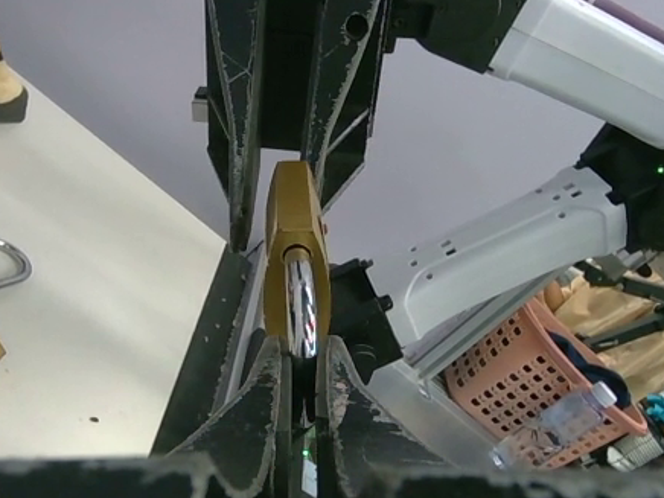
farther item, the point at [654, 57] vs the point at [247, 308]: The point at [247, 308]
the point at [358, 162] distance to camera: 0.254m
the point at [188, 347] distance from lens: 0.511m
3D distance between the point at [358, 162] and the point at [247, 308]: 0.405m
